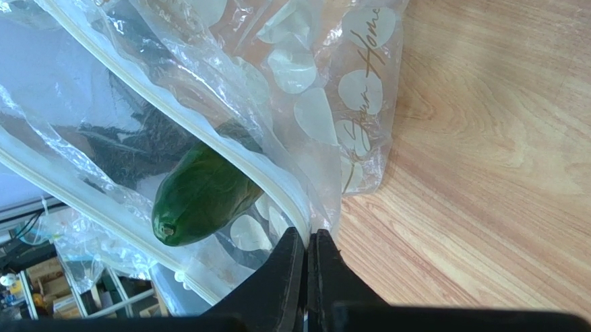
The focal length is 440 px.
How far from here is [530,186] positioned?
21.6 cm

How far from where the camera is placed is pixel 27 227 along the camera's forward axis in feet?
2.943

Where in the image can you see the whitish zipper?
(213, 131)

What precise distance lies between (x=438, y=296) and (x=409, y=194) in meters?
0.073

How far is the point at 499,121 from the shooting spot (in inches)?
8.74

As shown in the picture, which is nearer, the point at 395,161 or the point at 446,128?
the point at 446,128

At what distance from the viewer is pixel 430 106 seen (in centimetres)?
25.4

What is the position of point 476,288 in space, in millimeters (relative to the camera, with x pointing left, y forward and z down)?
(-112, 261, 76)

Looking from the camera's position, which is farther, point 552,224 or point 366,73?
point 366,73

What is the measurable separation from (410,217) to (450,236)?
3.3cm

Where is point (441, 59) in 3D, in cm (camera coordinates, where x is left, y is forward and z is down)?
(-8.1, 24.1, -5.9)

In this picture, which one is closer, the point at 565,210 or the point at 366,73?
the point at 565,210

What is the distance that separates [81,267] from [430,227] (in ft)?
3.474

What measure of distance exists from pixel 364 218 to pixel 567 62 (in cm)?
18.2

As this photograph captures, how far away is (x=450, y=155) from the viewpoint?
252 mm

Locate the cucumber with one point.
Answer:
(204, 194)

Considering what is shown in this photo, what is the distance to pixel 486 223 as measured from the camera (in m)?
0.244

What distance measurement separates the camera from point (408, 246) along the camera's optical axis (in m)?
0.302

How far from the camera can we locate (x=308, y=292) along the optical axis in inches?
3.72
